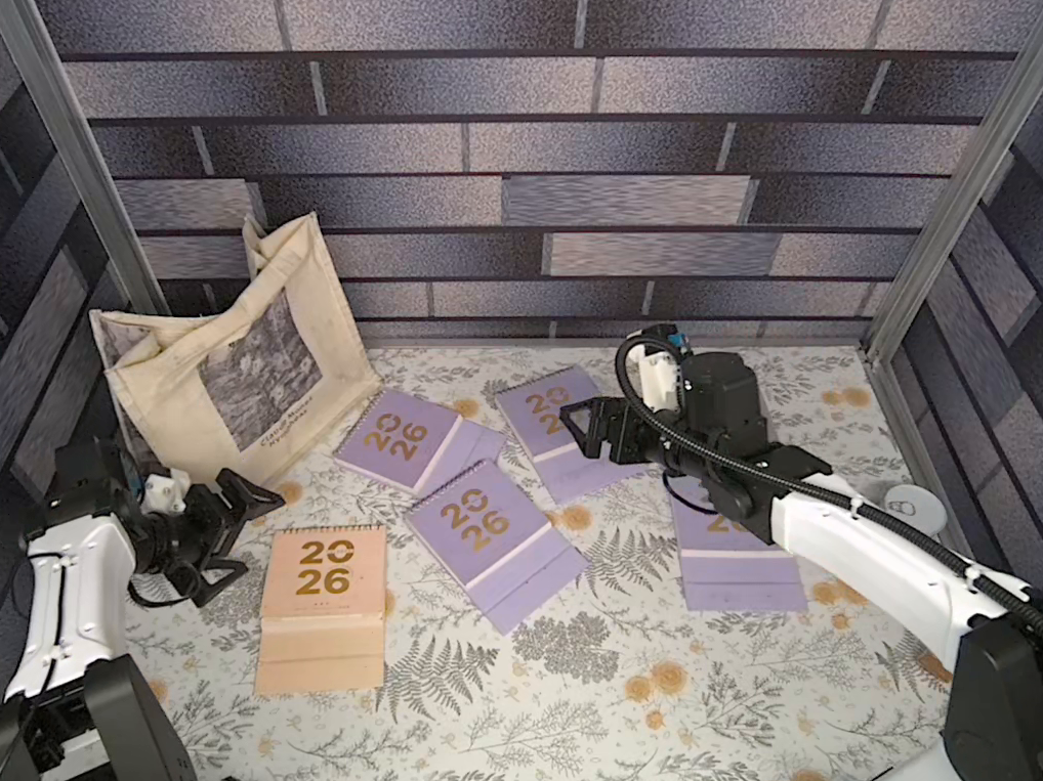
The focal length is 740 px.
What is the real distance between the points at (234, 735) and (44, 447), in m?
0.431
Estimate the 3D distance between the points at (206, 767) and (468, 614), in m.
0.340
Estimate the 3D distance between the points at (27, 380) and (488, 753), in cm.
70.1
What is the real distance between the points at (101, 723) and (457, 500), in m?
0.629
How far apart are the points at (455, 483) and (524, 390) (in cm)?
20.4
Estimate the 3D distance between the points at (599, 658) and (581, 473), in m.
0.269
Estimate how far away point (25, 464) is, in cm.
89.3
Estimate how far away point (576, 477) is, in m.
1.068
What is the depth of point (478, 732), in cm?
84.8
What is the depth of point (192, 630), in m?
0.921
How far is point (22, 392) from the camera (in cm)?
88.7
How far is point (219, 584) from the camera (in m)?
0.803
